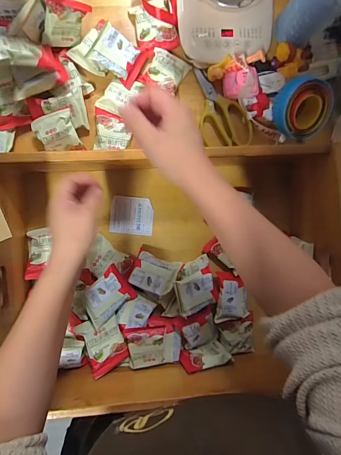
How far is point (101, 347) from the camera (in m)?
0.514
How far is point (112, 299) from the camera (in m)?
0.512
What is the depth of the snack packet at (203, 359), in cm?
54.3
